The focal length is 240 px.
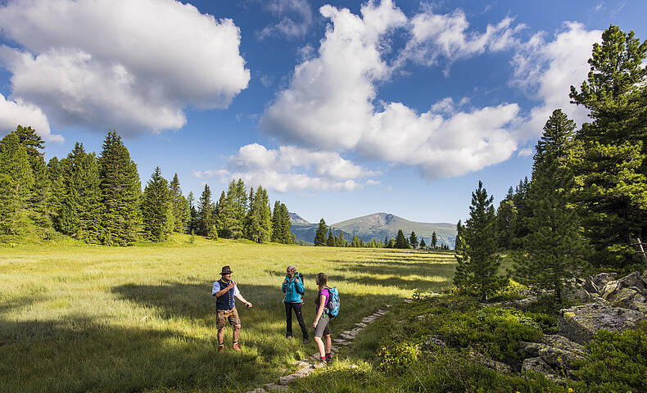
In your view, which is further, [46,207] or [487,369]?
[46,207]

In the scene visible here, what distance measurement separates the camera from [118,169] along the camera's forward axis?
45.4 metres

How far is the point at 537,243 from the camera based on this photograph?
9.39 m

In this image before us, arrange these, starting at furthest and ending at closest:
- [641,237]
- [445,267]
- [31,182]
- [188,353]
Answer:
[31,182] > [445,267] > [641,237] > [188,353]

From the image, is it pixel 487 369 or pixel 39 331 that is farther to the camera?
pixel 39 331

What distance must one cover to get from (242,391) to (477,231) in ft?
40.4

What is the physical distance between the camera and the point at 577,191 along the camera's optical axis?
12.4m

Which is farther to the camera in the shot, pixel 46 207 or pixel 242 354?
pixel 46 207

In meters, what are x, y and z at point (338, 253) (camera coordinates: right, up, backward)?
(3.18, -11.93, -50.84)

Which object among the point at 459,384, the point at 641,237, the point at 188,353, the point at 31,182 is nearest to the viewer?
the point at 459,384

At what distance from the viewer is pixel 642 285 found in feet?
27.0

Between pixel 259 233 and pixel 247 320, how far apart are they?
71963mm

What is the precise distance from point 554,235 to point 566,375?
661 centimetres

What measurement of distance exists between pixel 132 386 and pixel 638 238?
62.6 feet

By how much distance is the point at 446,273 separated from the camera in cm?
2525

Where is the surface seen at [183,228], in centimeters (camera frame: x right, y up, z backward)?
(-4495, -1041, -7806)

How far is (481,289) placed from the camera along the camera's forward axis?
463 inches

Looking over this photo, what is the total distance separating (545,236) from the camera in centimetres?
928

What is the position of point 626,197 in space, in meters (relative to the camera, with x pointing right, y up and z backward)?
(14.81, -0.06, -11.87)

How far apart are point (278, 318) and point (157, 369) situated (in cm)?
464

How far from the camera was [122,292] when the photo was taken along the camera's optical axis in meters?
13.2

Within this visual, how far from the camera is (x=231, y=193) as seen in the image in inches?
3081

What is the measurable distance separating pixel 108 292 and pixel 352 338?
13.4m
